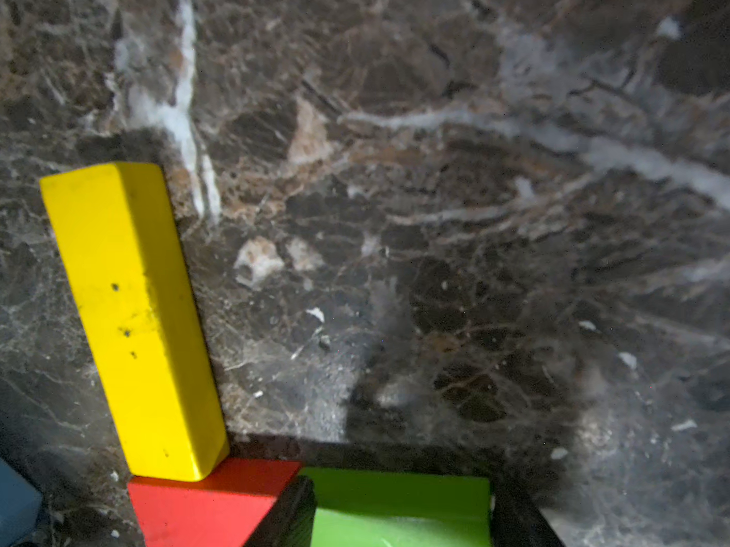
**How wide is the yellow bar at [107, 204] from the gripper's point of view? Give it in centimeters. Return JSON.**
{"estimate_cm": 3.3}

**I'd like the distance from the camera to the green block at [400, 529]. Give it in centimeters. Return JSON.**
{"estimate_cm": 9.2}

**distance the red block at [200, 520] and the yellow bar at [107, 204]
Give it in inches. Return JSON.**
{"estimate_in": 3.7}

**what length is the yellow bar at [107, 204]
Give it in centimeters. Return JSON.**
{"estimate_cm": 9.0}

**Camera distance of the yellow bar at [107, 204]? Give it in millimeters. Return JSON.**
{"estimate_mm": 92}

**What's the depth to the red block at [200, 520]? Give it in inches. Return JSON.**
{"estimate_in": 4.4}

